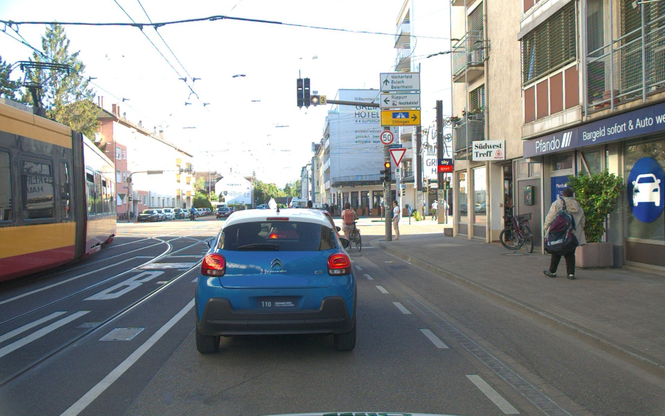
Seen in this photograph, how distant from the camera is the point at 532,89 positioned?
558 inches

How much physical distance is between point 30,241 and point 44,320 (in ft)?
12.0

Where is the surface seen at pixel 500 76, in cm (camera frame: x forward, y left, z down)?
(1804, -524, -395)

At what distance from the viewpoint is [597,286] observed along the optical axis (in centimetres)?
906

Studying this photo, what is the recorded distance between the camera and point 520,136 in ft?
54.1

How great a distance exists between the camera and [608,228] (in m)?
12.1

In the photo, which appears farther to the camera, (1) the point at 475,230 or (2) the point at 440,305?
(1) the point at 475,230

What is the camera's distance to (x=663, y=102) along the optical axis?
944cm

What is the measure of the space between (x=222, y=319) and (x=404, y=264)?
10.0 m

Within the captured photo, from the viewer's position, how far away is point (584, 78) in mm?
11706

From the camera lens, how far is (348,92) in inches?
2916

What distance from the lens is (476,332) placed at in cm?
690

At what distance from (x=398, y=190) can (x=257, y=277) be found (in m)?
53.5

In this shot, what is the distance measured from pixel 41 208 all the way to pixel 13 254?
2.69 metres

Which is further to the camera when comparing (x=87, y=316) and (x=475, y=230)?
(x=475, y=230)

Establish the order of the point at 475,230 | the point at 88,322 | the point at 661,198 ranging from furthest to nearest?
the point at 475,230 > the point at 661,198 > the point at 88,322

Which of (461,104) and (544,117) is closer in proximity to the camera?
(544,117)

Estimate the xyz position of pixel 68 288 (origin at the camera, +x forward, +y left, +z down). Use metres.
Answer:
(10.65, 5.13, 1.53)

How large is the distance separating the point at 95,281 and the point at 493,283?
26.4 feet

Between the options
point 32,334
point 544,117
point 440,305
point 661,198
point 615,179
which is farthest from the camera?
point 544,117

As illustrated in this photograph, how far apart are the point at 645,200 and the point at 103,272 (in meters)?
11.7

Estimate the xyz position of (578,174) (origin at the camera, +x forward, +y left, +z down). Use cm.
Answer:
(1205, -519, -62)

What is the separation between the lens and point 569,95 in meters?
12.5
